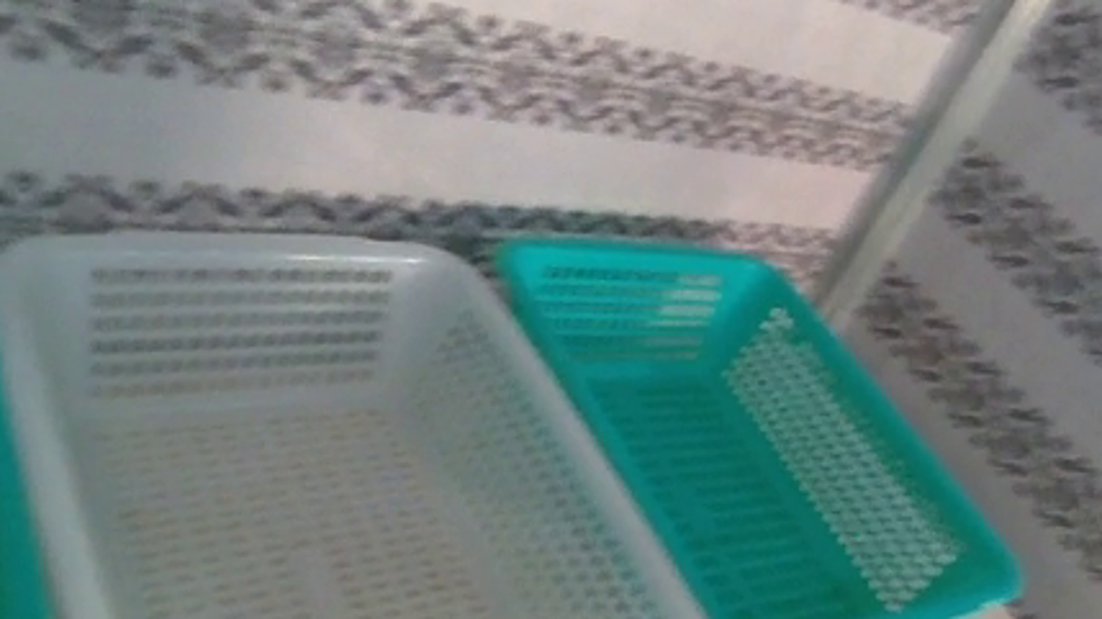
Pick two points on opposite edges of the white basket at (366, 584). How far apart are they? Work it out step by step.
Actual span ≈ 27.0 cm
Opposite edges: (57, 587), (573, 414)
Apparent span = √((573 - 57)² + (587 - 414)²) = 544 px
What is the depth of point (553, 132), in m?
0.700
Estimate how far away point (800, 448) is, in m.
0.787
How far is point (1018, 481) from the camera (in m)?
0.872
